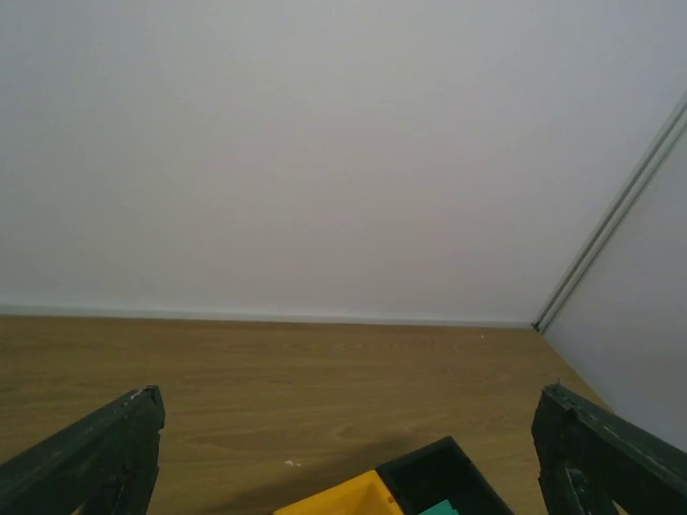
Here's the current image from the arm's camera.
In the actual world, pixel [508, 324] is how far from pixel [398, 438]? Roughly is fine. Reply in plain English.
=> Around 19in.
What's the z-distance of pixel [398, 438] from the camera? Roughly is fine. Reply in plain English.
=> Somewhere near 23in.
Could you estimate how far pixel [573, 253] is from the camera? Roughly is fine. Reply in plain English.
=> About 35in.
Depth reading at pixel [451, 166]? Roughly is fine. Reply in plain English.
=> Maybe 26in.
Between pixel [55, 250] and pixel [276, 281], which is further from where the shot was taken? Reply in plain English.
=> Pixel [276, 281] is farther.
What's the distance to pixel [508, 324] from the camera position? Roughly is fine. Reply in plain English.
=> It's 37in away.
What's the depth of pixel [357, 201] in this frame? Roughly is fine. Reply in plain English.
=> 26in.
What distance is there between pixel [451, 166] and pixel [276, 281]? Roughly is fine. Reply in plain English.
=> I get 13in.
